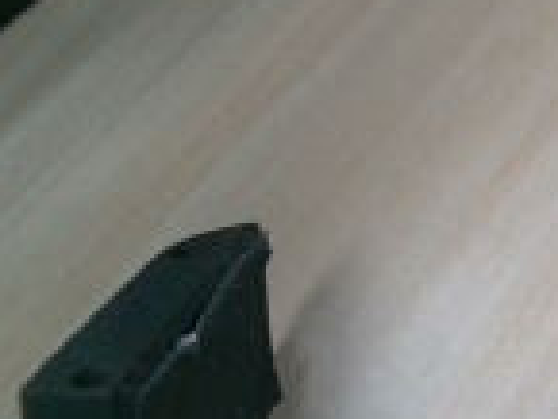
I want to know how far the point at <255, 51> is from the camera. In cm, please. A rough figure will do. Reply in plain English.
In this image, the depth of the point at <255, 51> is roughly 14 cm.
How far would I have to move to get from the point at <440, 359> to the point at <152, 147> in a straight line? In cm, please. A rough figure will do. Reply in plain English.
Between the point at <440, 359> and the point at <152, 147>, the distance is 6 cm.
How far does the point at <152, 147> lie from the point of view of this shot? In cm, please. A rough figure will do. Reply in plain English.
The point at <152, 147> appears at a camera distance of 13 cm.
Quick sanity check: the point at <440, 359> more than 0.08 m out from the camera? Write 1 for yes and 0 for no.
1
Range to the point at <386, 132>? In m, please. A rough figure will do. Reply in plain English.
The point at <386, 132> has a depth from the camera of 0.13 m.
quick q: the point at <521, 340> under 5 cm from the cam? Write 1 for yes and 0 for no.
0
